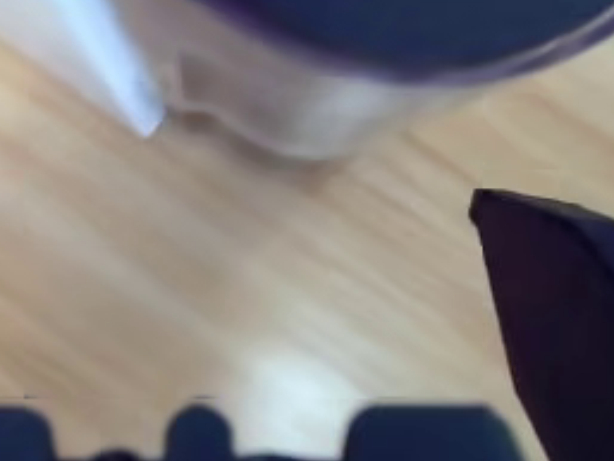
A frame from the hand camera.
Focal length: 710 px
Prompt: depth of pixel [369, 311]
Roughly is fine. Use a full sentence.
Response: The distance between the lens and pixel [369, 311] is 26 cm.

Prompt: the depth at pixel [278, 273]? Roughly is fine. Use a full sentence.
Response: The z-distance from the camera to pixel [278, 273] is 26 cm.

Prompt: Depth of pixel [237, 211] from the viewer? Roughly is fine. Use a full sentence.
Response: From the lens, pixel [237, 211] is about 26 cm away.

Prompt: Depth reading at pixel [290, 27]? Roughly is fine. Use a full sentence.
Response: From where the picture was taken, pixel [290, 27] is about 9 cm away.

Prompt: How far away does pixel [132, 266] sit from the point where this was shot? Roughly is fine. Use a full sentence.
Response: From the lens, pixel [132, 266] is about 25 cm away.

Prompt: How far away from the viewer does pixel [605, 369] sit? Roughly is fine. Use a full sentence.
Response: From where the picture was taken, pixel [605, 369] is about 10 cm away.

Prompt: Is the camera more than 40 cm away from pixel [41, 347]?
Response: no

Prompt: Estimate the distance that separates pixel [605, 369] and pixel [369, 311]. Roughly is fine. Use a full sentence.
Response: Taking depth into account, pixel [605, 369] and pixel [369, 311] are 17 cm apart.

